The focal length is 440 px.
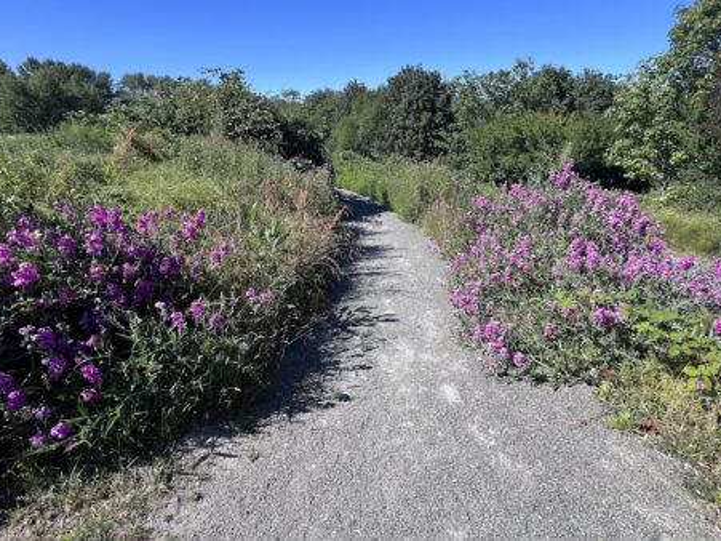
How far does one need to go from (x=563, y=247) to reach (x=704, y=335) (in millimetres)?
1436

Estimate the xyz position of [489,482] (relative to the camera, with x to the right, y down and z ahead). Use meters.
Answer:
(0.68, 1.11, 2.31)

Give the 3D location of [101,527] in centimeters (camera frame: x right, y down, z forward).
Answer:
(-114, 114, 202)

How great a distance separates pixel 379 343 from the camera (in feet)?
13.0

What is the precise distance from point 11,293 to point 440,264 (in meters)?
5.01

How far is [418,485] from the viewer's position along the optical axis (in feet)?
7.57

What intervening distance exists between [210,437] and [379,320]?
6.98 ft

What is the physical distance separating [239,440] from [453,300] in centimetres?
253

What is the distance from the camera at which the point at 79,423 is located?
7.84 ft

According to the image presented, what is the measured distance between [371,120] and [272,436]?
33.7 metres

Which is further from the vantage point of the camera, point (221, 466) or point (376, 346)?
point (376, 346)

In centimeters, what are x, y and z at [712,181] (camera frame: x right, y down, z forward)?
(926, -233, 1134)

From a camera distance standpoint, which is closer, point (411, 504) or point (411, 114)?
point (411, 504)

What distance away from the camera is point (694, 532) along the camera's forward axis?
197cm

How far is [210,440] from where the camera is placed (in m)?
2.66

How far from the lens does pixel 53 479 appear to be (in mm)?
2277

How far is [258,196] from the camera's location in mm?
6284

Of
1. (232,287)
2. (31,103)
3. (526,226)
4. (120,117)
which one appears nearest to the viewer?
(232,287)

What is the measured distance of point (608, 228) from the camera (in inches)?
172

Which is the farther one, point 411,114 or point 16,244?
point 411,114

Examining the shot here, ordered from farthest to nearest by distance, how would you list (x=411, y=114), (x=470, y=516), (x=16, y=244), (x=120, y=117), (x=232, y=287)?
(x=411, y=114) > (x=120, y=117) > (x=232, y=287) > (x=16, y=244) > (x=470, y=516)

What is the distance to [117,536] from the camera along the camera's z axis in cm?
200

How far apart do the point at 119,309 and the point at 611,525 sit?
2831mm
